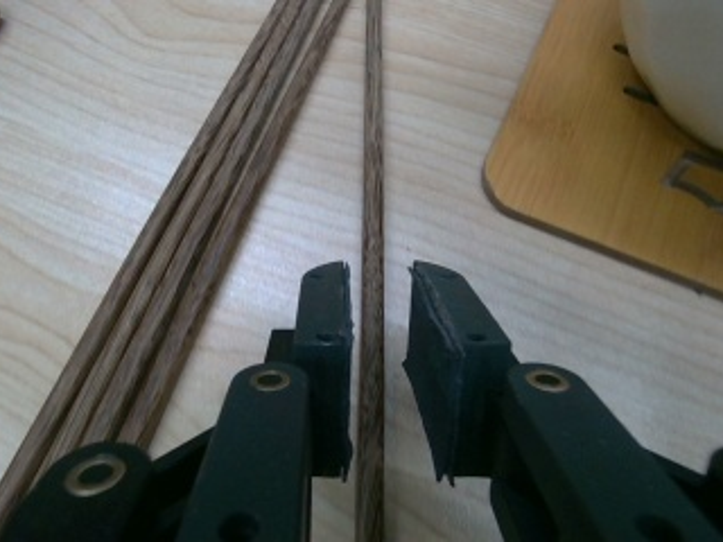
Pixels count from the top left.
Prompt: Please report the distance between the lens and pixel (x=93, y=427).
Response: 11.6 cm

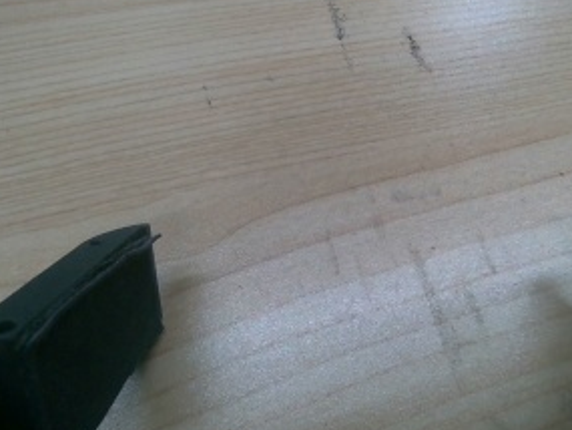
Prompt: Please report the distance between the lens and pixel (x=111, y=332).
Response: 7.2 cm

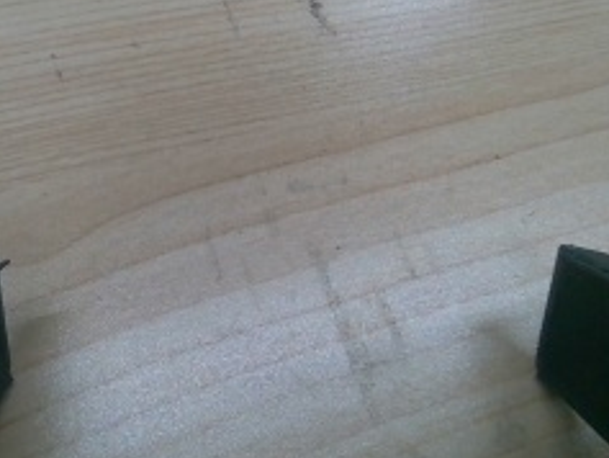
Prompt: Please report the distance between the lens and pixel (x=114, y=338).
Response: 9.5 cm

